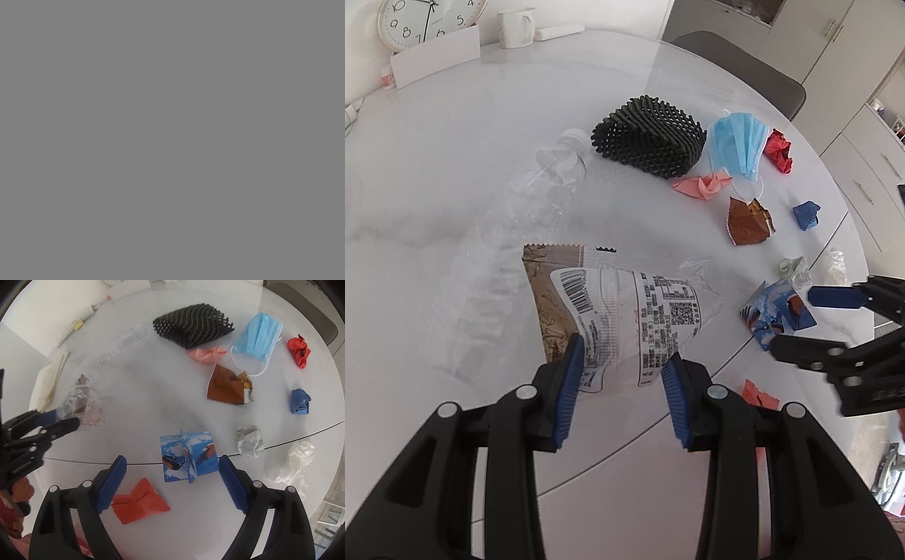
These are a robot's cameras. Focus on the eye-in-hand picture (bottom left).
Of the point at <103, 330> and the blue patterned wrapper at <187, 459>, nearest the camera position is the blue patterned wrapper at <187, 459>.
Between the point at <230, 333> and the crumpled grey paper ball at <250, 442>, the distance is 0.211m.
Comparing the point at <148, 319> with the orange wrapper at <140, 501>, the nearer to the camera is the orange wrapper at <140, 501>.
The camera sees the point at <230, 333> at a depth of 0.201m.
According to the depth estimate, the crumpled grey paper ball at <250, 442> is 0.133m from the camera.
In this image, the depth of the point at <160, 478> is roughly 0.170m.
